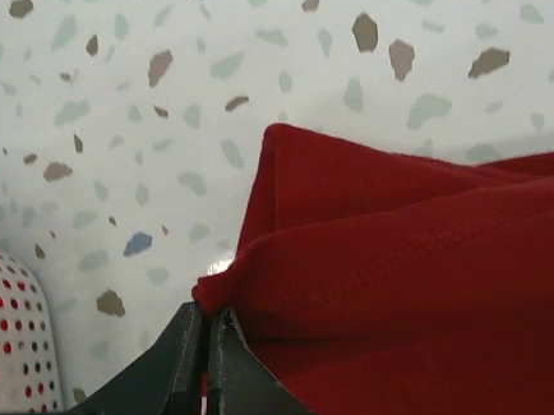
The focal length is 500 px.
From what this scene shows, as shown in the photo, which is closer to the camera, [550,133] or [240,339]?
[240,339]

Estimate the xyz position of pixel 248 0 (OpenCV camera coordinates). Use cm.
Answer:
(-1.6, -11.4, 27.9)

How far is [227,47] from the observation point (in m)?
0.279

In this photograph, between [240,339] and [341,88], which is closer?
[240,339]

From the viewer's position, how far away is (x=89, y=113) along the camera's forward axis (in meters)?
0.295

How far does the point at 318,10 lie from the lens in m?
0.269

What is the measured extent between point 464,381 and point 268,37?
203 mm

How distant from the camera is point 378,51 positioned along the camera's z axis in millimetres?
259

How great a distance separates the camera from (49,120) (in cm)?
30.2

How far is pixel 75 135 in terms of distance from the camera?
0.971 feet

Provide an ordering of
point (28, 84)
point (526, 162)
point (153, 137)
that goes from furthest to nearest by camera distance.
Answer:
point (28, 84)
point (153, 137)
point (526, 162)

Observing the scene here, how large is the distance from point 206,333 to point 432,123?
177 mm

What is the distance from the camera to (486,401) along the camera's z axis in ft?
0.801

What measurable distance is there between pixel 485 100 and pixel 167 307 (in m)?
0.192

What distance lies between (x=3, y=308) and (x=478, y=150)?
24.3 cm

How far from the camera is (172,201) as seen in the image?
27.6 centimetres

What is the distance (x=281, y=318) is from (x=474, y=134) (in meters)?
0.136

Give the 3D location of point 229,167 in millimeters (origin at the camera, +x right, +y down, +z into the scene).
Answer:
(-26, -21, 271)

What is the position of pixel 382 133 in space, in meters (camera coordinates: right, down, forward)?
(0.052, -0.036, 0.254)

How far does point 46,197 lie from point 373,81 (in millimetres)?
202

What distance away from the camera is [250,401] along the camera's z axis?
7.6 cm

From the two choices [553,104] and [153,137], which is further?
[153,137]

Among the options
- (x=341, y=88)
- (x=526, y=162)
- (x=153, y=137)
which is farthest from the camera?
(x=153, y=137)
